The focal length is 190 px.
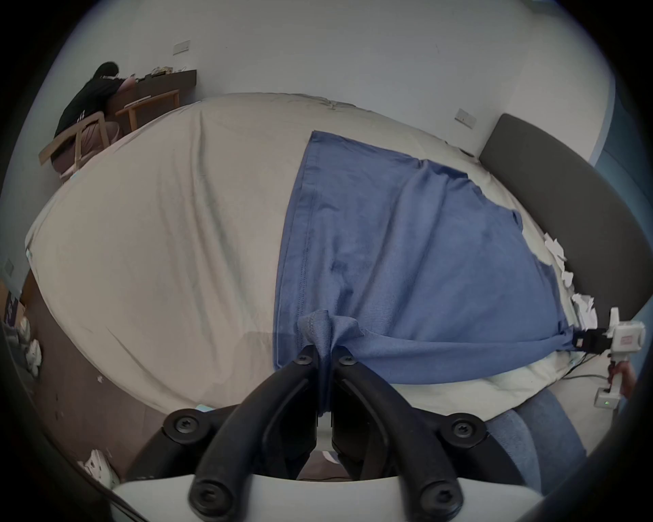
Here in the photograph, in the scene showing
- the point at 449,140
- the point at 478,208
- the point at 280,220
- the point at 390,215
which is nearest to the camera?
the point at 280,220

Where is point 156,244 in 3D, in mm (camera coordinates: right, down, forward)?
(-187, -19, 158)

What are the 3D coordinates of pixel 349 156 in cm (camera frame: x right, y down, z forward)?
(4.3, -20.2, 33.4)

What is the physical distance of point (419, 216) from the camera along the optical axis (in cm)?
24.8

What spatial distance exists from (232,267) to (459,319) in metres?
0.236

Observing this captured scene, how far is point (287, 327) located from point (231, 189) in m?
0.193

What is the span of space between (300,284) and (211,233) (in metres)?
0.110

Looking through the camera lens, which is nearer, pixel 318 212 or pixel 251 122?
pixel 318 212

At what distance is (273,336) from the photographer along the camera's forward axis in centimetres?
13.9

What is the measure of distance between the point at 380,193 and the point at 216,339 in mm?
275

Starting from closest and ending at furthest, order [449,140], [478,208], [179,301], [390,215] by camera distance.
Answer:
1. [179,301]
2. [390,215]
3. [478,208]
4. [449,140]

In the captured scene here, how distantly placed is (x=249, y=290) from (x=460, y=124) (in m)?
1.645

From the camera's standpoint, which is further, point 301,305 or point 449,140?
point 449,140

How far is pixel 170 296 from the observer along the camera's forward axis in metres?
0.135

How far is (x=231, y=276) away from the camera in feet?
0.522

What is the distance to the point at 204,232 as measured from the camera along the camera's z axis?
17.9cm

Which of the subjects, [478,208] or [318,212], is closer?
[318,212]

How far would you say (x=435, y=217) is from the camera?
25.7 cm

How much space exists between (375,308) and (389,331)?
24mm

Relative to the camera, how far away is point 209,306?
0.141 m

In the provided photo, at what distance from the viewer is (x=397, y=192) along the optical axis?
283mm

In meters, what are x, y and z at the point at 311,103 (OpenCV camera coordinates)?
(-0.080, -0.804, 0.768)

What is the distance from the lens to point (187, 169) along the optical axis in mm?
240
